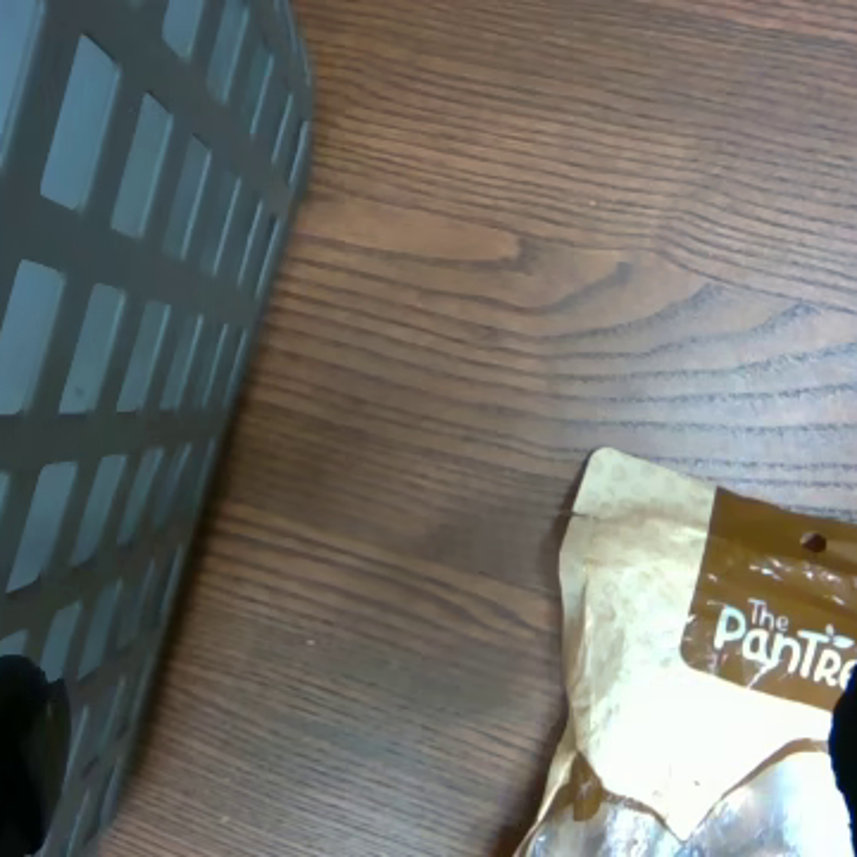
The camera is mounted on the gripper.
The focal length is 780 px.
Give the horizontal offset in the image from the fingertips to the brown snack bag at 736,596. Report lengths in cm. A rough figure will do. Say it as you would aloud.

ten centimetres to the right

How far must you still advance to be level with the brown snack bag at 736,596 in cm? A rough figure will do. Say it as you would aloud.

twelve centimetres

